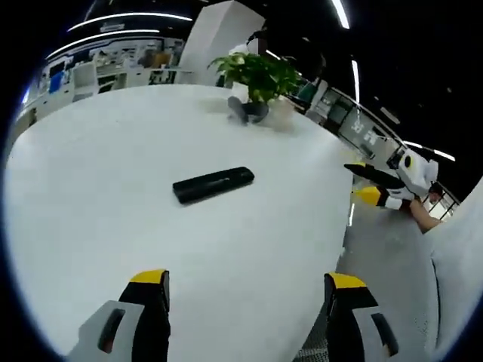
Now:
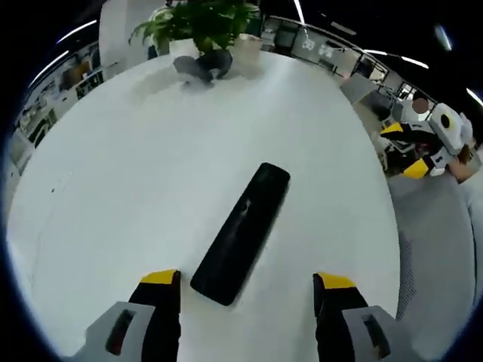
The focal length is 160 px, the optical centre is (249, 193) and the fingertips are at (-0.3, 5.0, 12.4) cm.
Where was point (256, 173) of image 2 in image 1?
[237, 168]
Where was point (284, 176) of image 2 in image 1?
[250, 175]
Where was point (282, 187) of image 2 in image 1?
[247, 181]
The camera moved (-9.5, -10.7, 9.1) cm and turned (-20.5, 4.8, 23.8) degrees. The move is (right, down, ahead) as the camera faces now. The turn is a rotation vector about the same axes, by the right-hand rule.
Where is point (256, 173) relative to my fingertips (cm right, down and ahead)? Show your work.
Same point in image 1: (237, 168)
Lens distortion: small
With the camera's turn undone = (237, 168) rotated by (20.5, -4.8, -23.8) degrees = (198, 115)
Parallax in x = 198 - 256 = -58 px
Pixels from centre = 198 - 249 = -51 px
Depth = (focal length * move right - pixels from centre * move ahead) / parallax = (160 * (-9.5) - (-51) * 9.1) / (-58) = (-1520 - (-464.1)) / (-58) = -1055.9 / (-58) = 18.2 cm
Right of the camera = (x - centre x) * depth / focal length = (256 - 249) * 18.2 / 160 = 0.8 cm
Down from the camera = (y - centre y) * depth / focal length = (173 - 193) * 18.2 / 160 = -2.3 cm
Offset = (right, down, depth) - fingertips = (0.8, -2.3, 18.2) - (-0.3, 5.0, 12.4) = (1.1, -7.3, 5.8) cm
Between the fingers? no
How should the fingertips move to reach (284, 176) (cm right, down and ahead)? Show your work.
Same point in image 1: (250, 175)
Lens distortion: small
With the camera's turn undone = (250, 175) rotated by (20.5, -4.8, -23.8) degrees = (215, 118)
Parallax in x = 215 - 284 = -69 px
Pixels from centre = 215 - 249 = -34 px
Depth = (focal length * move right - pixels from centre * move ahead) / parallax = (160 * (-9.5) - (-34) * 9.1) / (-69) = (-1520 - (-309.4)) / (-69) = -1210.6 / (-69) = 17.5 cm
Right of the camera = (x - centre x) * depth / focal length = (284 - 249) * 17.5 / 160 = 3.8 cm
Down from the camera = (y - centre y) * depth / focal length = (176 - 193) * 17.5 / 160 = -1.9 cm
Offset = (right, down, depth) - fingertips = (3.8, -1.9, 17.5) - (-0.3, 5.0, 12.4) = (4.1, -6.9, 5.1) cm
Between the fingers? no
